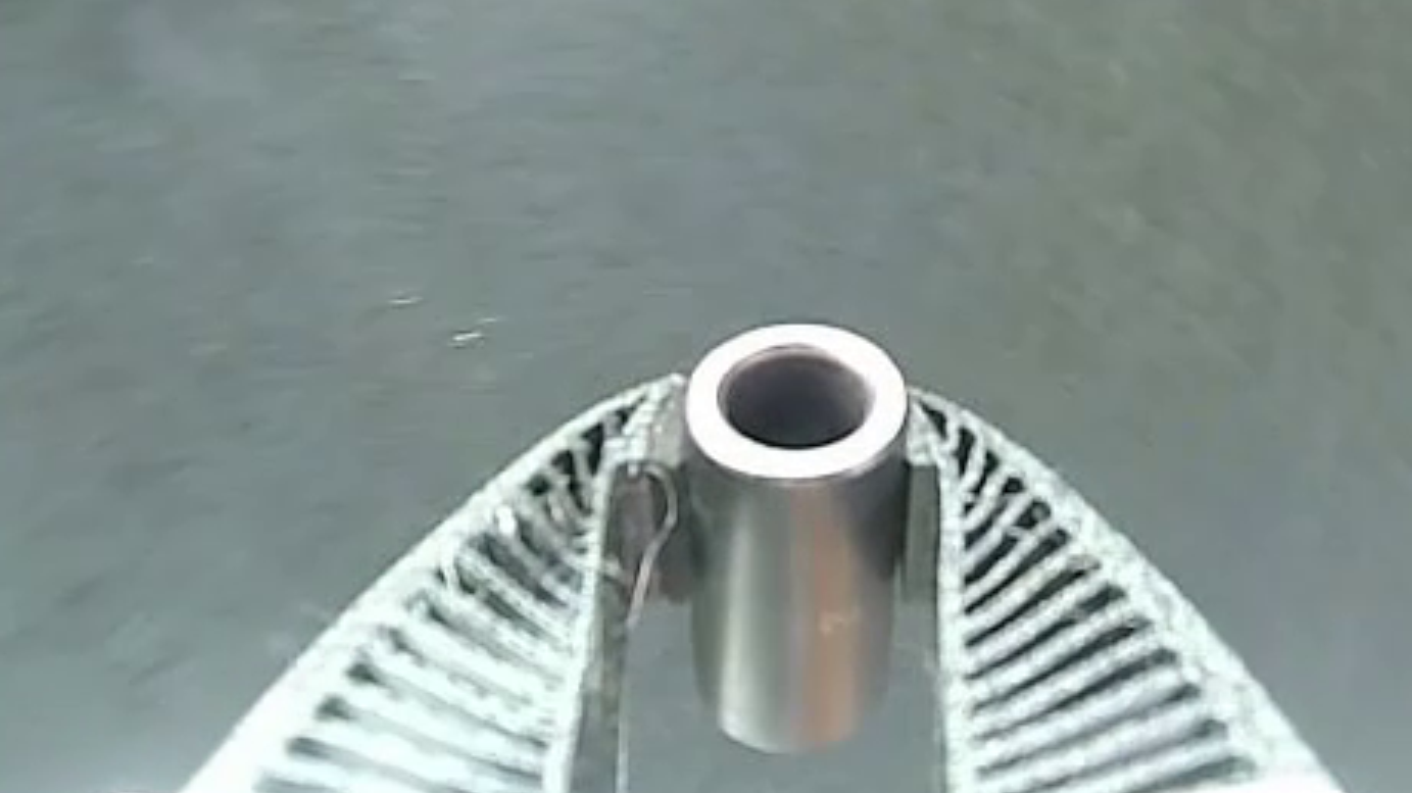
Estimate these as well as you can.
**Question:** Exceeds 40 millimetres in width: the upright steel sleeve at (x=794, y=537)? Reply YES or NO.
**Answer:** NO.

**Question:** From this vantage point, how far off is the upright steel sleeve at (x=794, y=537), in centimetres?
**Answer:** 12.1 centimetres.

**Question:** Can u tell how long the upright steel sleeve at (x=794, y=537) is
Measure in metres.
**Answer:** 0.044 metres.

